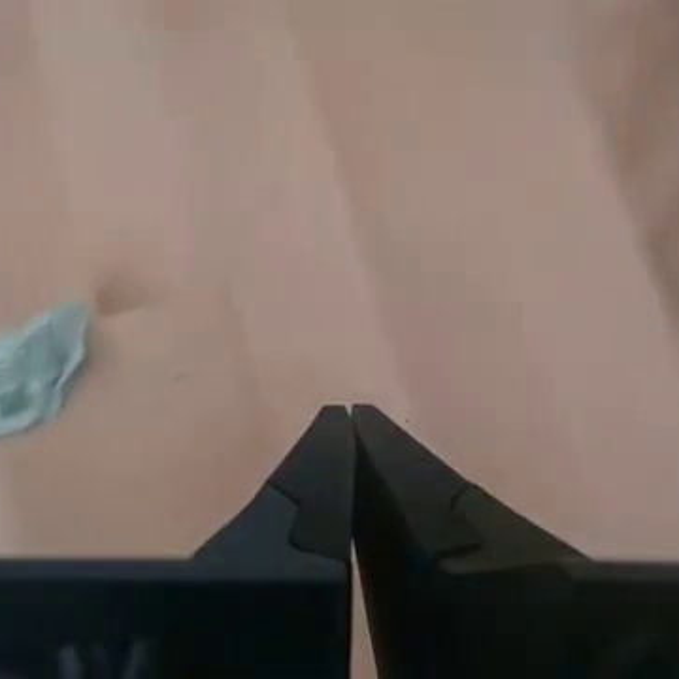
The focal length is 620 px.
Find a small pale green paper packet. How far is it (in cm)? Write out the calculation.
Location: (6, 383)
Endpoints: (2, 335), (43, 422)
Span in pixels = √((43 − 2)² + (422 − 335)²) = 96 px
True span ≈ 3.5 cm
Depth = focal length × true span / span in pixels = 620 × 3.5 / 96 = 22.6 cm
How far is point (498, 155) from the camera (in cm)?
22.0
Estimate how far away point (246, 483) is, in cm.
20.8
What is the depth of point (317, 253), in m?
0.219
